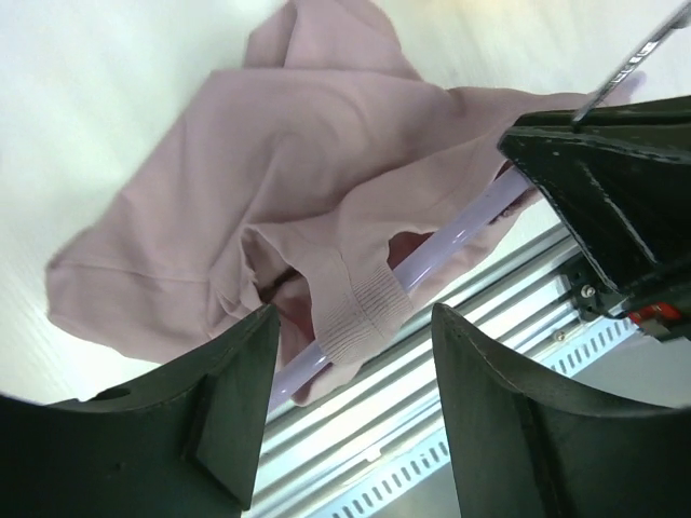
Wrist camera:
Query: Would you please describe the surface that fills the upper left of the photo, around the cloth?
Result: It is a smooth, whitish surface.
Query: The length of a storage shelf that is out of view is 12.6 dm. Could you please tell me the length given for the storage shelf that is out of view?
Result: The storage shelf's given length is 12.6 dm.
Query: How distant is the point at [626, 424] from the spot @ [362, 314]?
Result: 0.134 meters
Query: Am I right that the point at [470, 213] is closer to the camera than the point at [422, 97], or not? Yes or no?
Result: Yes
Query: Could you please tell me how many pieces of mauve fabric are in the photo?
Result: There is one piece of mauve fabric.
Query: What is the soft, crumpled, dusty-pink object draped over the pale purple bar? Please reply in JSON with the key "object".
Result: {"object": "garment"}
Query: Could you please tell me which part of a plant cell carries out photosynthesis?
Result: Photosynthesis takes place in the chloroplasts.
